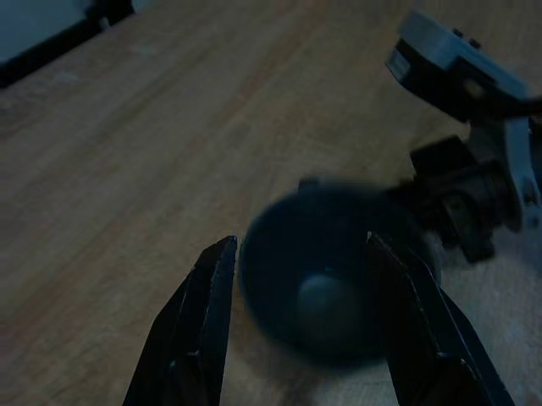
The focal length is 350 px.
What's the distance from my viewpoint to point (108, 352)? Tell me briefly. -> The estimated depth of point (108, 352) from the camera is 206 millimeters.
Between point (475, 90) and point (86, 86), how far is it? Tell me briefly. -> distance from point (86, 86) to point (475, 90) is roughly 375 millimeters
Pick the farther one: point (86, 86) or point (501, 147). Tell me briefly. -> Of point (86, 86) and point (501, 147), the more remote from the camera is point (86, 86).
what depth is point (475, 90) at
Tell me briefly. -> The z-distance from the camera to point (475, 90) is 161 millimeters.
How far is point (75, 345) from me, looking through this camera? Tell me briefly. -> From the viewpoint of this photo, point (75, 345) is 209 millimeters away.
